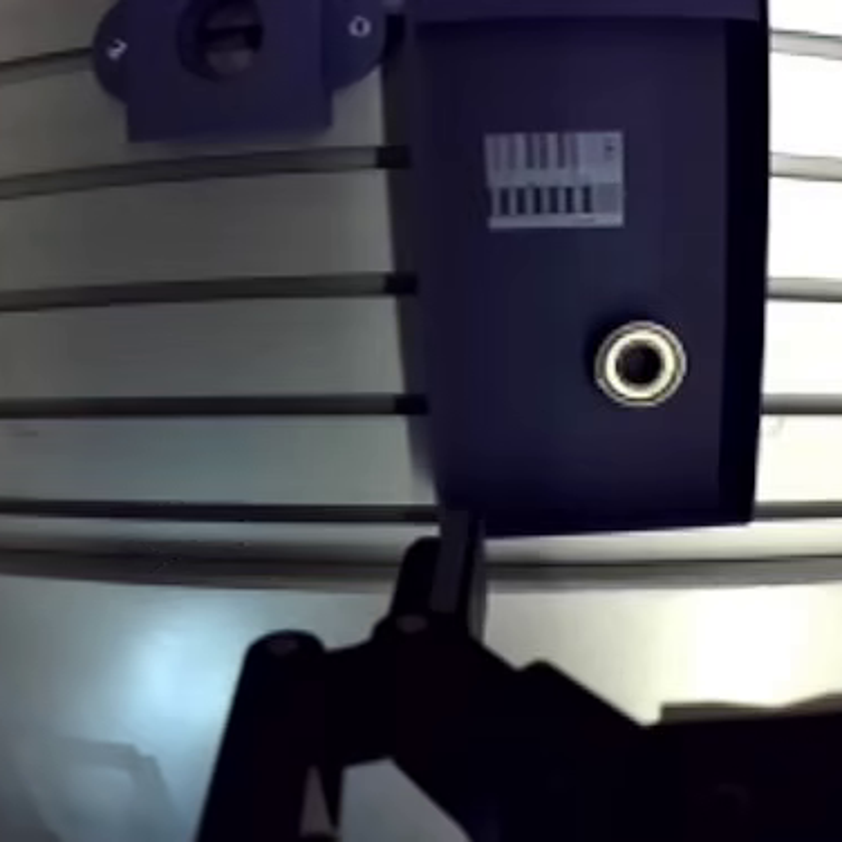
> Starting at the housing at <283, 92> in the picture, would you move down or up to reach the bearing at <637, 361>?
down
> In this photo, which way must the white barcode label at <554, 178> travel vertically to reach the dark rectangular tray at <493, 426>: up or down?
down
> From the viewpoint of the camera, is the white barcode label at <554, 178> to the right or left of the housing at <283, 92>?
right
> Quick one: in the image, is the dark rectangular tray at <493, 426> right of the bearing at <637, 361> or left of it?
left
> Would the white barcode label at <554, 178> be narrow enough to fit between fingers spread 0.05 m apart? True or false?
True
